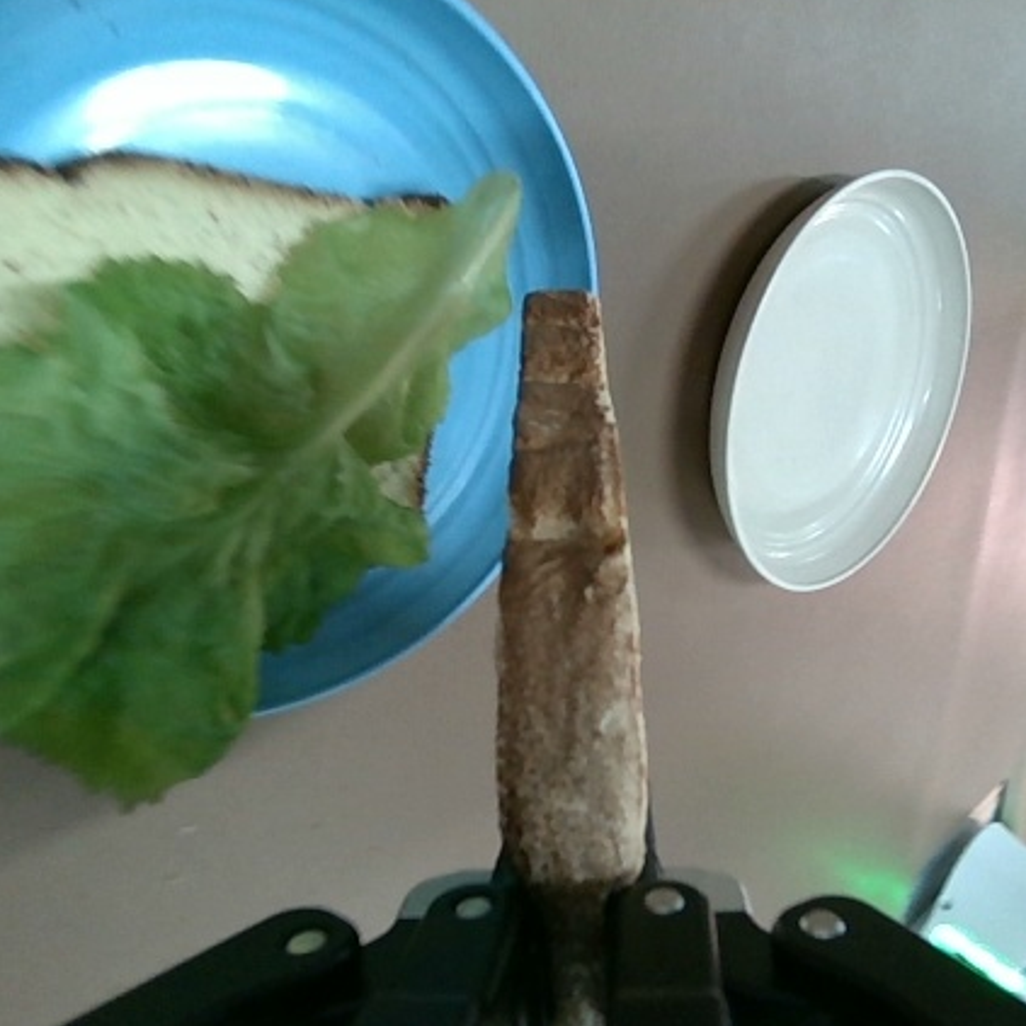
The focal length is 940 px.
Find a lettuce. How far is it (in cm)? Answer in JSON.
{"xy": [120, 503], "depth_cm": 20.3}
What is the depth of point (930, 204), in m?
0.451
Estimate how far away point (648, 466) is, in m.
0.394
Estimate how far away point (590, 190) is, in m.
0.328
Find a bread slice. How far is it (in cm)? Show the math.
Position in the image: (573, 721)
Endpoints: (498, 669), (639, 669)
Span in pixels = 639 - 498 = 141 px
Physical span ≈ 1.8 cm
Depth = focal length × physical span / span in pixels = 940 × 1.8 / 141 = 12.0 cm
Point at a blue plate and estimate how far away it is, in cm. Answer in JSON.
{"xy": [238, 32], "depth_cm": 22.4}
